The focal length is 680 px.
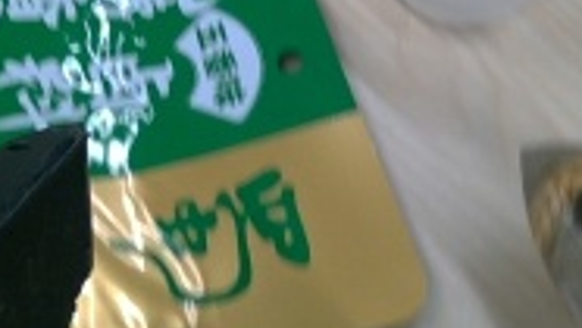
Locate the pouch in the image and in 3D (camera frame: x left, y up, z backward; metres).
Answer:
[132, 126], at (0.045, 0.011, -0.191)

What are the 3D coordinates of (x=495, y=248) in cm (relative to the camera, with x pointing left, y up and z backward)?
(-5.4, -2.2, -18.2)

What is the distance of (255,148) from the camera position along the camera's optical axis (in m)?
0.19

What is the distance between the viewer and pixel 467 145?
0.20 m

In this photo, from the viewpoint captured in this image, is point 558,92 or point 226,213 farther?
point 558,92

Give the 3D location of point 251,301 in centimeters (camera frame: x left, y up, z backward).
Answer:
(1.0, -3.4, -17.1)

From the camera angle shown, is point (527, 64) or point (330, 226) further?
point (527, 64)

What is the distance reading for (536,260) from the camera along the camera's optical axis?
180mm

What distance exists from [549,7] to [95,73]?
0.15m

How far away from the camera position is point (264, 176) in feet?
0.61

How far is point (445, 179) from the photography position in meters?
0.19

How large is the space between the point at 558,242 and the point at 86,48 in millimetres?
141

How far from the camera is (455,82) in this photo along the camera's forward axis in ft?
0.68

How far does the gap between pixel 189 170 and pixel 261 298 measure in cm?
4.0

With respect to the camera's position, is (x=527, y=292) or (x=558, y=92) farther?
(x=558, y=92)

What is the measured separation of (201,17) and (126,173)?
0.185ft

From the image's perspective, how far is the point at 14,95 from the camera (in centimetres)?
19.2

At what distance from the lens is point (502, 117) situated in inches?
7.91
